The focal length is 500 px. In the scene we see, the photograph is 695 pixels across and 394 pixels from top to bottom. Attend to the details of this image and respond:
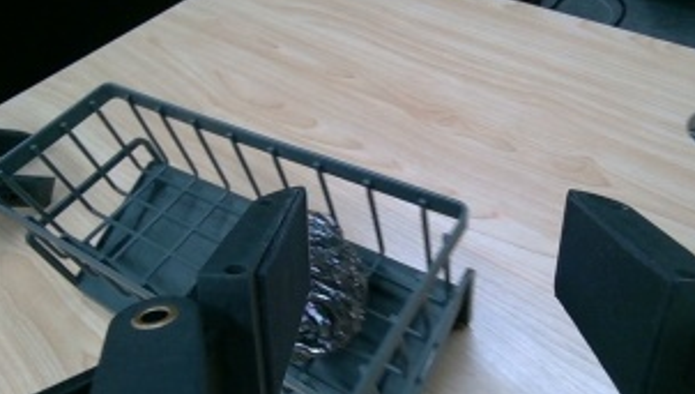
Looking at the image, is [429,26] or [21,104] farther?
[21,104]

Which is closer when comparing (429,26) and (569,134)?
(569,134)

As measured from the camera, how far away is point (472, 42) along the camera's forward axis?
44.2 centimetres

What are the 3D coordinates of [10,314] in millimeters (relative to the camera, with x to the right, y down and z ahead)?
(-215, 76, 338)

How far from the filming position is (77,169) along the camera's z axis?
16.84 inches

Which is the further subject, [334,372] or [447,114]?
[447,114]

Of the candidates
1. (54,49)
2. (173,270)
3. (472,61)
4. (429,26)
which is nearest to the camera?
(173,270)

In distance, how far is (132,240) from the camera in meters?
0.298

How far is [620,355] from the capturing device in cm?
7.7

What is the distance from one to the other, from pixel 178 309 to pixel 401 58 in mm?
404

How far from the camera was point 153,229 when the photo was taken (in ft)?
1.029

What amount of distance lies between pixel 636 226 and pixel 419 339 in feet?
0.530

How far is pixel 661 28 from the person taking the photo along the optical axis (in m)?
1.411

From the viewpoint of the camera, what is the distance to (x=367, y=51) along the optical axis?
18.13 inches

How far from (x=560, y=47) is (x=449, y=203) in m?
0.292

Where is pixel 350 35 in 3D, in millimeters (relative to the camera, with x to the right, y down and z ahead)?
(5, -154, 485)

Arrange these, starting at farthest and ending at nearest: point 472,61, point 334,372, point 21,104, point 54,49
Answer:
point 54,49 > point 21,104 > point 472,61 > point 334,372

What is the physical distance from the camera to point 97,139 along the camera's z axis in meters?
0.450

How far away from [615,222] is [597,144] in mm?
285

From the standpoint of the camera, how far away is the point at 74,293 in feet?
1.109

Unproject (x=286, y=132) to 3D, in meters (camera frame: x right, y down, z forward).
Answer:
(-0.047, -0.051, 0.406)

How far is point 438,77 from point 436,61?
0.023 meters

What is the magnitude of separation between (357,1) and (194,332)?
20.08 inches
